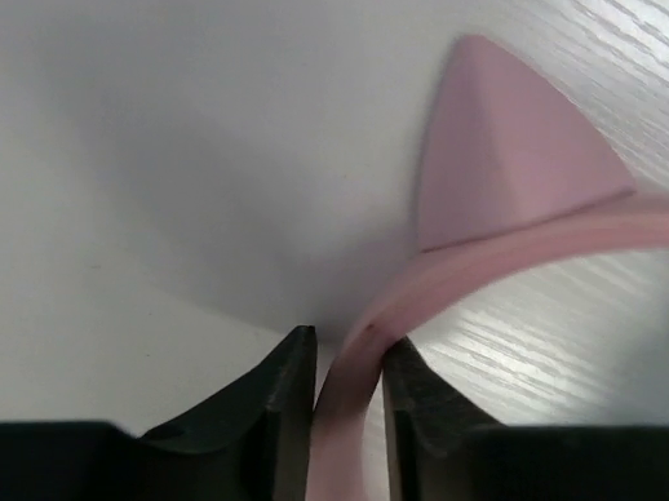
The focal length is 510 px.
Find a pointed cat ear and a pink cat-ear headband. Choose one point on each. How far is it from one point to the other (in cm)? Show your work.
Pointed cat ear: at (514, 158), depth ≈ 11.7 cm
Pink cat-ear headband: at (526, 189), depth ≈ 11.9 cm
Gap in the image plane ≈ 0.8 cm
Depth gap = 11.9 - 11.7 = 0.2 cm
Distance = √(gap in the image plane² + depth gap²) = √(0.8² + 0.2²) = 0.8 cm
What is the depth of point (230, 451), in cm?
6.2
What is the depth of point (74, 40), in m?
0.122
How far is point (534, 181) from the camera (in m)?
0.118
